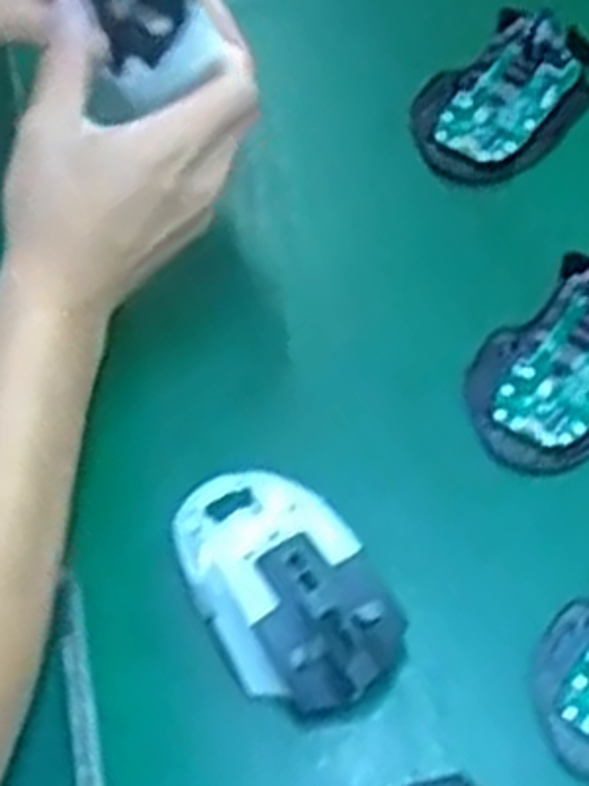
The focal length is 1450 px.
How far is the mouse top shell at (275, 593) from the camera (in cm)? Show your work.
Opposite edges: (218, 475), (355, 703)
Actual size ≈ 10.7 cm
Apparent size = √((355 − 218)² + (703 − 475)²) = 266 px
Depth = focal length × actual size / apparent size = 1450 × 10.7 / 266 = 58.3 cm
